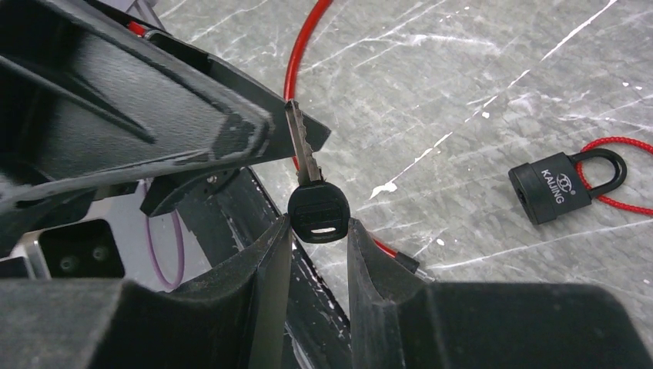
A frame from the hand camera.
Operator: How far does pixel (383, 202) lie from the point of view of this shot? (in cm) Answer in JSON.
Robot: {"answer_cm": 38.0}
Operator: How far is pixel (575, 108) from where the picture was taken? (in cm) Answer in JSON.
Robot: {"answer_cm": 32.3}
Operator: Please determine how far apart pixel (111, 91) and pixel (194, 247) are. (in cm) Answer in JSON.
Robot: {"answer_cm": 39.9}
Operator: Checking: how far is pixel (111, 91) from my camera right now? (in cm) Answer in JSON.
Robot: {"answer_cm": 10.2}
Operator: Pixel (73, 51) is how far from the camera? (in cm) Answer in JSON.
Robot: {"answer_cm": 10.3}
Operator: At what distance from the camera does pixel (85, 262) appear? (in cm) Answer in JSON.
Robot: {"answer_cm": 18.6}
Operator: Is pixel (194, 247) or pixel (36, 317) the nearer one? Answer in JSON.
Robot: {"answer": "pixel (36, 317)"}
